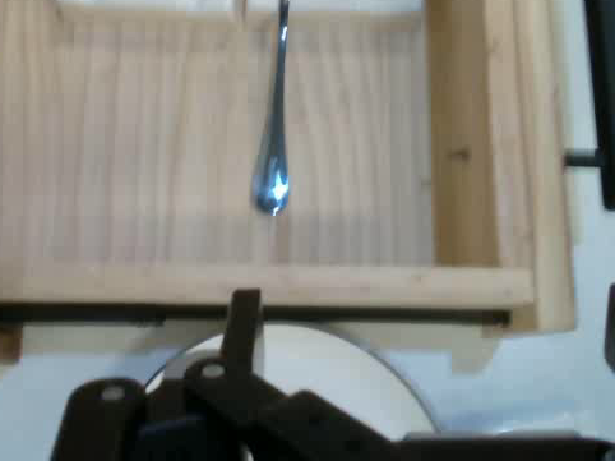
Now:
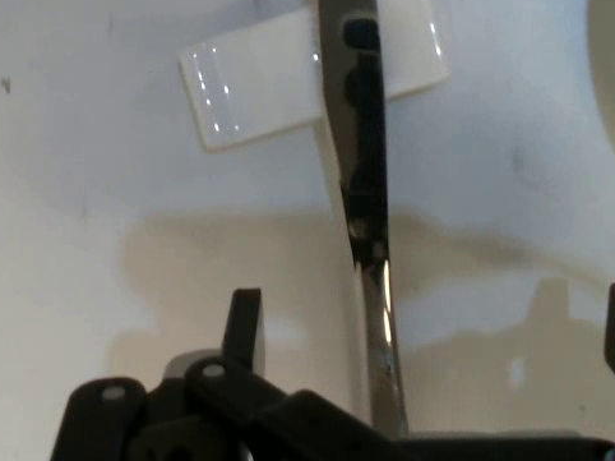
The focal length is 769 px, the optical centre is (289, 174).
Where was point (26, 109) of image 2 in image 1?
out of view
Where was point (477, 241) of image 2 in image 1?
out of view
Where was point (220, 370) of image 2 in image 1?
on the gripper
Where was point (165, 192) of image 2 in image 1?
out of view
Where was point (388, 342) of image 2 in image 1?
out of view
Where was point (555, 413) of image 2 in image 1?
out of view
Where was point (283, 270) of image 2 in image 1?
out of view
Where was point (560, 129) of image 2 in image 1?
out of view
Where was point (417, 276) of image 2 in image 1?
out of view
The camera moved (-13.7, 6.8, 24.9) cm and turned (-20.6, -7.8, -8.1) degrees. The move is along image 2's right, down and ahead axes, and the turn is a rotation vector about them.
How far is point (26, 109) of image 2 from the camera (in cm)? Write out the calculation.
Same point in image 1: out of view, so can't triangulate
Estimated depth ≈ 24.4 cm
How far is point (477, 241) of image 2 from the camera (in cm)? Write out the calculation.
Same point in image 1: out of view, so can't triangulate
Estimated depth ≈ 22.8 cm
